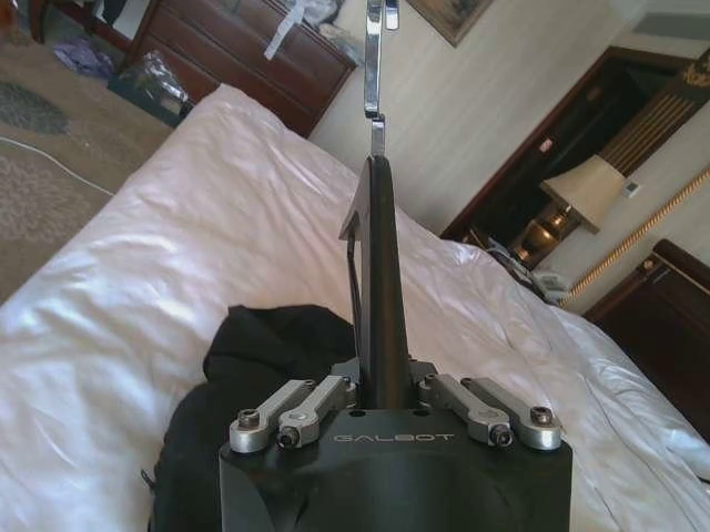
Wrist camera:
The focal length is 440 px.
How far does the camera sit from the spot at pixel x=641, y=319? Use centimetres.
About 210 cm.
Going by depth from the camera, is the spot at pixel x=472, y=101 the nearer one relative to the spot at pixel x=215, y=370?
No.
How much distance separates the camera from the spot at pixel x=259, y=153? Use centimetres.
About 113 cm.
